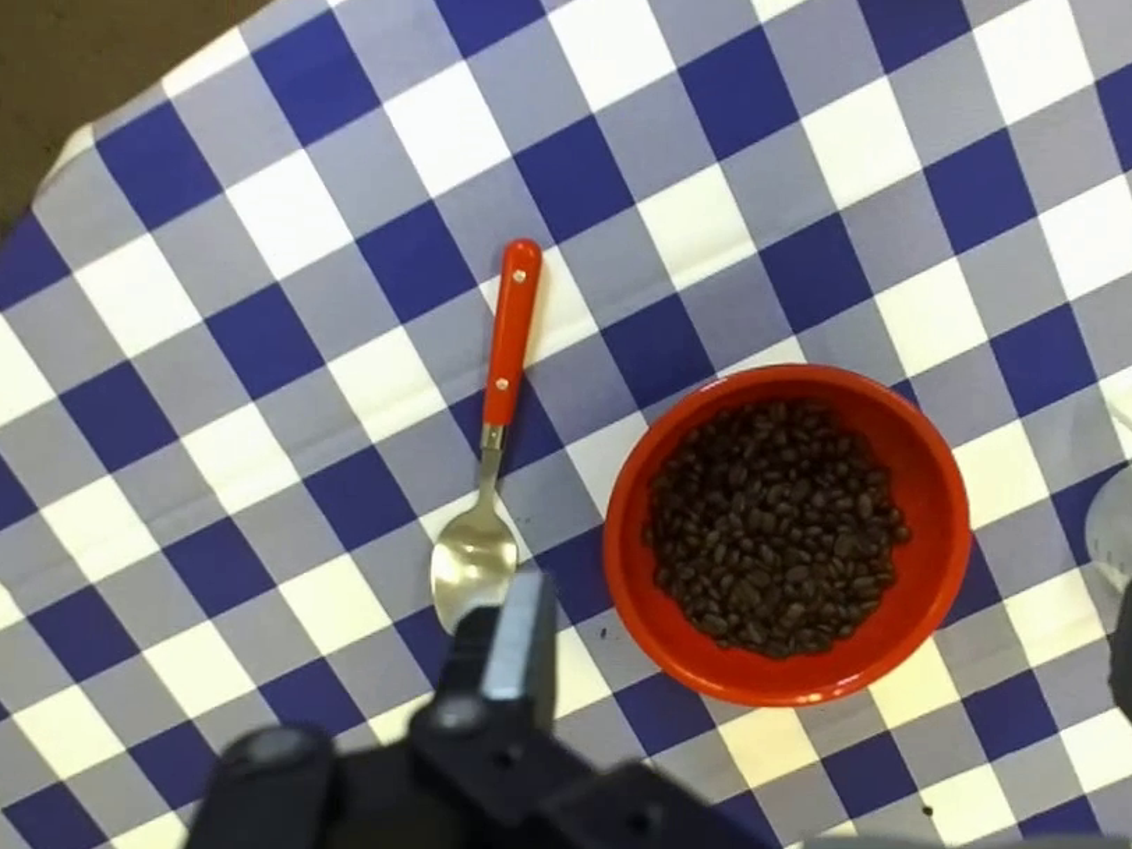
Operator: I'm about to grab the bowl. How wide is it?
(A) 55cm (B) 100cm (C) 17cm (D) 30cm
Robot: (C) 17cm
Operator: How far does the jug lie from the point of view of this shot?
(A) 49cm (B) 89cm
Robot: (A) 49cm
Operator: Give me the depth of the bowl.
(A) 73cm (B) 48cm (C) 32cm (D) 109cm
Robot: (B) 48cm
